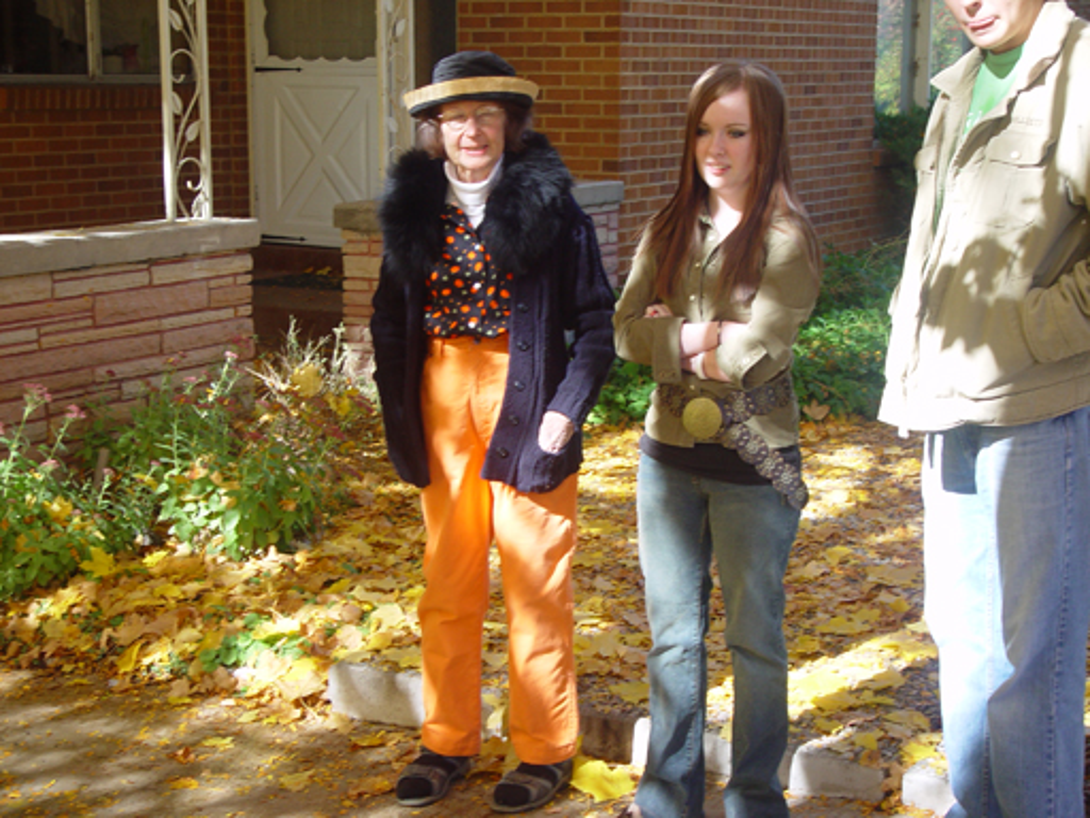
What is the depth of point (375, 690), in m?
4.207
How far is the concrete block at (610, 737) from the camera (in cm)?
387.5
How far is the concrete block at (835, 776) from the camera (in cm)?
357.0
